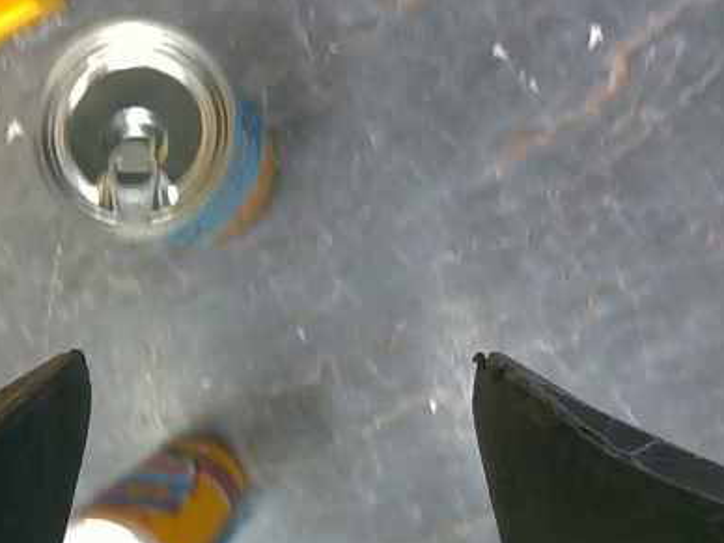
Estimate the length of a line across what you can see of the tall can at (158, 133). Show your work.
True size ≈ 7.9 cm
Edges: (81, 211), (220, 72)
Apparent size = √((220 - 81)² + (211 - 72)²) = 197 px
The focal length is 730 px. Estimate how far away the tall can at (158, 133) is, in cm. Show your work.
Depth = focal length × true size / apparent size = 730 × 7.9 / 197 = 29.3 cm
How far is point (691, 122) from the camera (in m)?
0.362
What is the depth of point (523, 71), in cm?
37.2
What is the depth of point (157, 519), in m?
0.281
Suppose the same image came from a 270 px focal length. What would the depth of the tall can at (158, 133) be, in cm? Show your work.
Depth = focal length × true size / apparent size = 270 × 7.9 / 197 = 10.8 cm
